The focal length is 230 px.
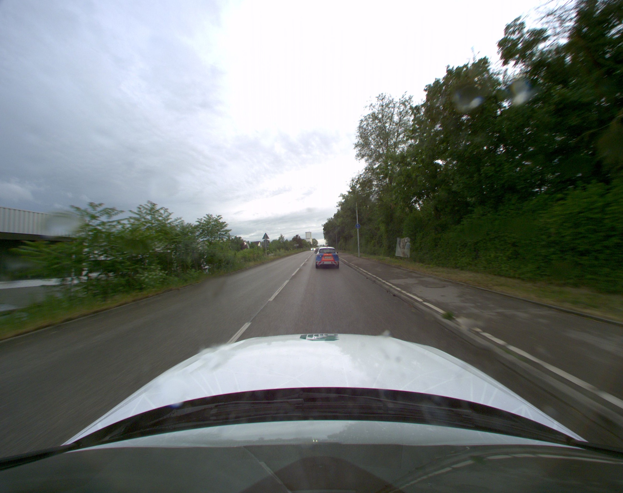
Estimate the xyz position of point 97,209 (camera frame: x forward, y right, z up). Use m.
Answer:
(6.98, -6.53, 1.04)

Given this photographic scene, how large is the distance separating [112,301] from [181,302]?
1628 mm

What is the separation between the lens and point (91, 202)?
693 centimetres

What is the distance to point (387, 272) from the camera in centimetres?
1236

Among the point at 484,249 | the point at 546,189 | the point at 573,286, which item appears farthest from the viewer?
the point at 484,249

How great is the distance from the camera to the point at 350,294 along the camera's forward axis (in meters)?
7.35

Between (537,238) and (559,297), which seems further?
(537,238)

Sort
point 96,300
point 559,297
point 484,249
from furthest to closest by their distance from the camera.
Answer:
point 484,249 → point 96,300 → point 559,297

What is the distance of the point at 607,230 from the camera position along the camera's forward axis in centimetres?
533

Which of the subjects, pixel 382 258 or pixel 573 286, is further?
pixel 382 258

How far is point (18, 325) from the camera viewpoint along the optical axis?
4.34m

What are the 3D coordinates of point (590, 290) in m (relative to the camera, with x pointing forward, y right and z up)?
(5.69, 6.71, -1.10)

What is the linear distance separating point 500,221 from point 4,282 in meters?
26.7

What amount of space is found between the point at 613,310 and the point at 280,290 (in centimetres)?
784

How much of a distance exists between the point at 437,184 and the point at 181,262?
13.7 m

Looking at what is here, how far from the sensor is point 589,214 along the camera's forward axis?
5.60m

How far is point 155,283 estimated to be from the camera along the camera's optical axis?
27.0 feet

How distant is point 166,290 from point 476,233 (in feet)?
40.3

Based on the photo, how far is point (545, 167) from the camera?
26.0 ft

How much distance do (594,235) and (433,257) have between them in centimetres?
797

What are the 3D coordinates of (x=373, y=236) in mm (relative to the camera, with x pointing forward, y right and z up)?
(32082, 7867, 1191)

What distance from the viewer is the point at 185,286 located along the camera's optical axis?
924 cm

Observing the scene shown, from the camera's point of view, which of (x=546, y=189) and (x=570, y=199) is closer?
(x=570, y=199)
